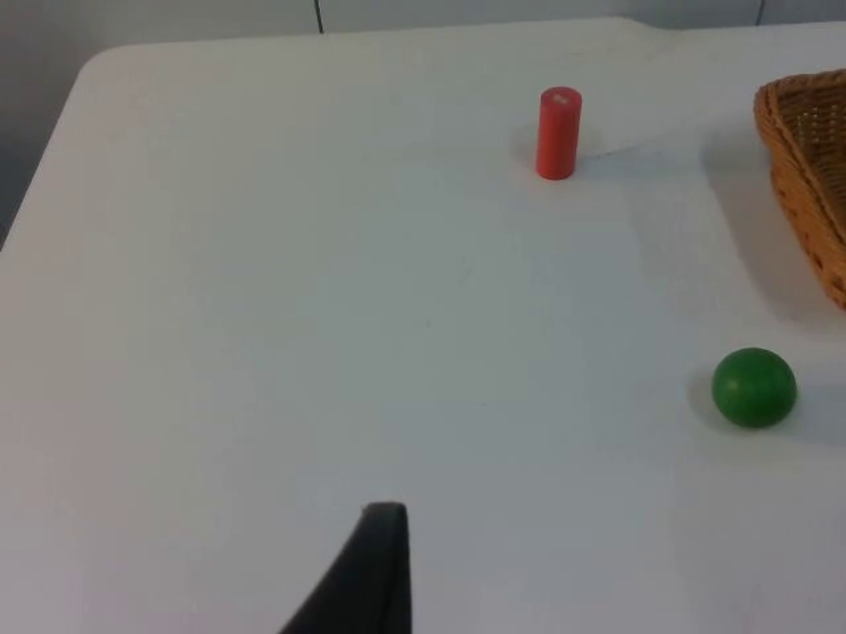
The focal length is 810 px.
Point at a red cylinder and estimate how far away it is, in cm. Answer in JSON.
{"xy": [558, 132], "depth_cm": 57.7}
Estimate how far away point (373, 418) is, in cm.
47.1
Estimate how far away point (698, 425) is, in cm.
45.9
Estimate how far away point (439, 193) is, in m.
0.602
